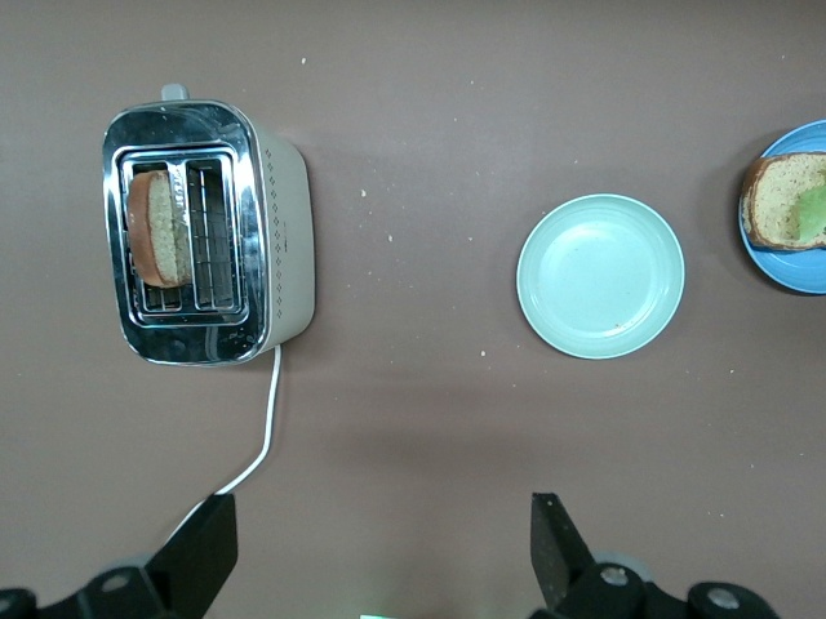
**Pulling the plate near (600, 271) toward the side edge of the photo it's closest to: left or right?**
right

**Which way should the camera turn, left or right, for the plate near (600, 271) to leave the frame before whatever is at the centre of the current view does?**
left

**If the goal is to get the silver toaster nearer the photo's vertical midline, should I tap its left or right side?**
left

